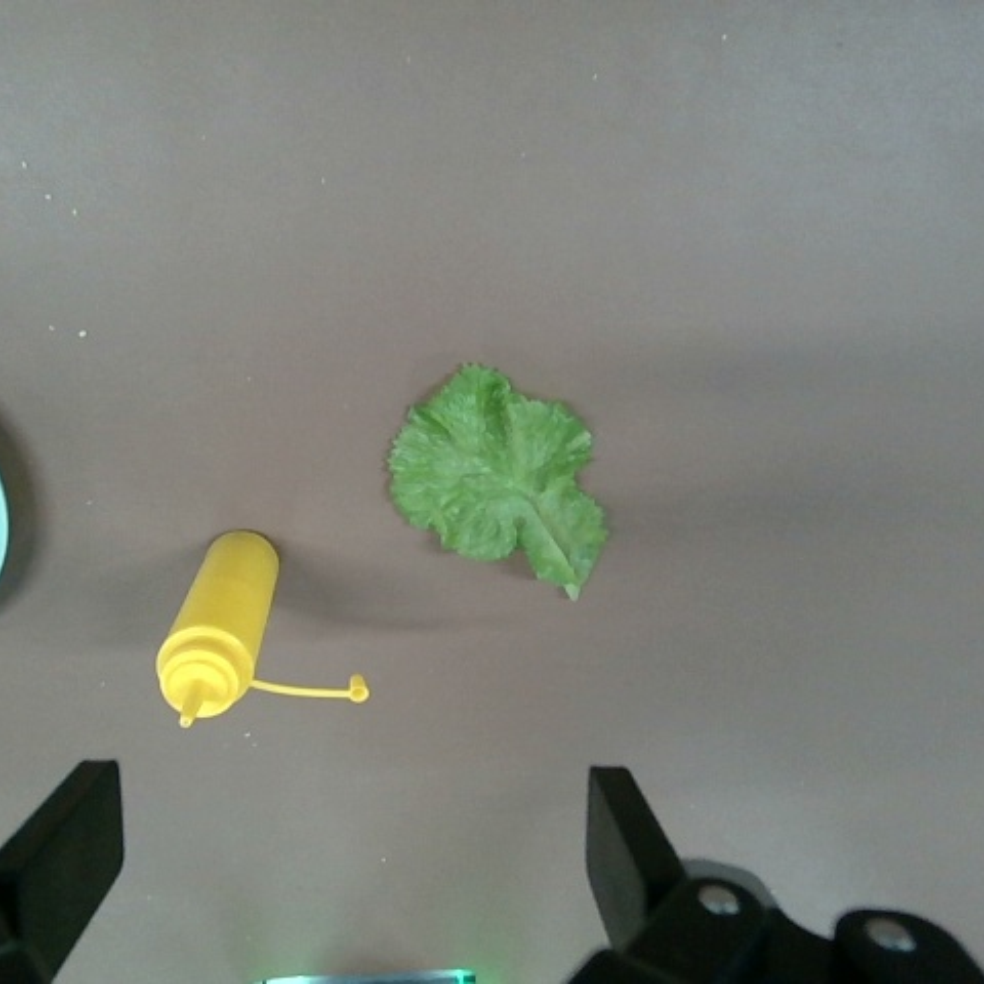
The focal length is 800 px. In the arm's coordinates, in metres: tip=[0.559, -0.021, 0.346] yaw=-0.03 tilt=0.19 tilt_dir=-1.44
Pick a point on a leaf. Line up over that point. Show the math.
Leaf: at (484, 460)
Spot straight below the gripper: (374, 423)
Offset right in the picture ≈ 0.068 m
Offset up in the picture ≈ -0.022 m
Picture right, in the arm's axes = (cos(yaw), sin(yaw)) = (cos(-0.03), sin(-0.03)) = (1.000, -0.030)
Picture up, in the arm's axes = (-sin(yaw), cos(yaw)) = (0.030, 1.000)
Move = offset right × picture right + offset up × picture up = 0.068 × (1.000, -0.030) + (-0.022) × (0.030, 1.000) = (0.067, -0.024) m
Goal = tip + move = (0.559, -0.021) + (0.067, -0.024) = (0.626, -0.045) m
Length of the move = √(0.067² + (-0.024)²) = 0.071 m
Already lined up (within 0.02 m)? 0.071 ≥ 0.02, so no
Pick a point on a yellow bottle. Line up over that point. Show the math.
Yellow bottle: at (208, 657)
Spot straight below the gripper: (374, 423)
Offset right in the picture ≈ -0.080 m
Offset up in the picture ≈ -0.079 m
Picture right, in the arm's axes = (cos(yaw), sin(yaw)) = (cos(-0.03), sin(-0.03)) = (1.000, -0.030)
Picture up, in the arm's axes = (-sin(yaw), cos(yaw)) = (0.030, 1.000)
Move = offset right × picture right + offset up × picture up = -0.080 × (1.000, -0.030) + (-0.079) × (0.030, 1.000) = (-0.082, -0.077) m
Goal = tip + move = (0.559, -0.021) + (-0.082, -0.077) = (0.477, -0.098) m
Length of the move = √((-0.082)² + (-0.077)²) = 0.112 m
Already lined up (within 0.02 m)? 0.112 ≥ 0.02, so no
